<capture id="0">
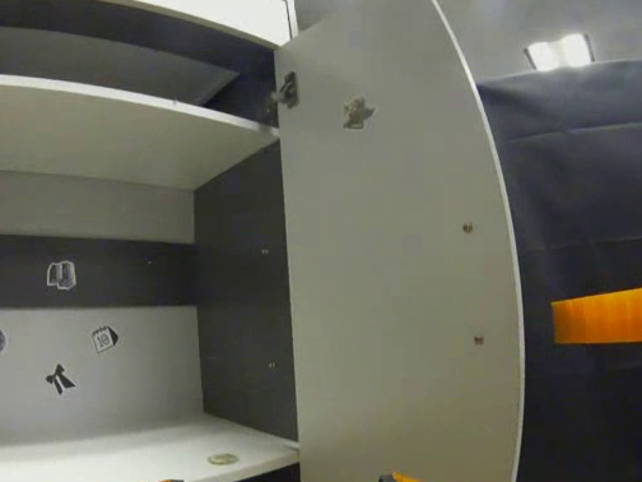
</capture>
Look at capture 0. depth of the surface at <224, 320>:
575 millimetres
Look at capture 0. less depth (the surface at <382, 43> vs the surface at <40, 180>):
the surface at <382, 43>
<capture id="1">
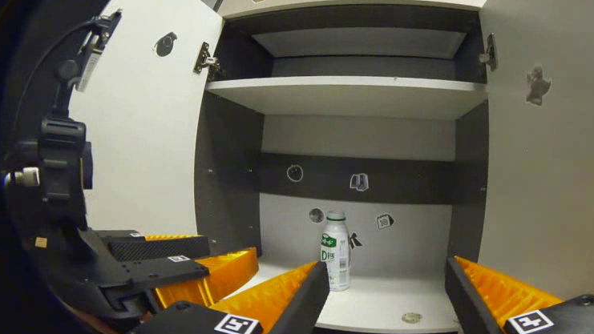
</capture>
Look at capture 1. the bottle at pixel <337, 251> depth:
471 millimetres
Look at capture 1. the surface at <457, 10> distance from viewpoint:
280 millimetres
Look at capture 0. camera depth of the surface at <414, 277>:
345 millimetres
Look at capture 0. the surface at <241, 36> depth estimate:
504 millimetres
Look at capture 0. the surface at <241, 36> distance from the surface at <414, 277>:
440 millimetres
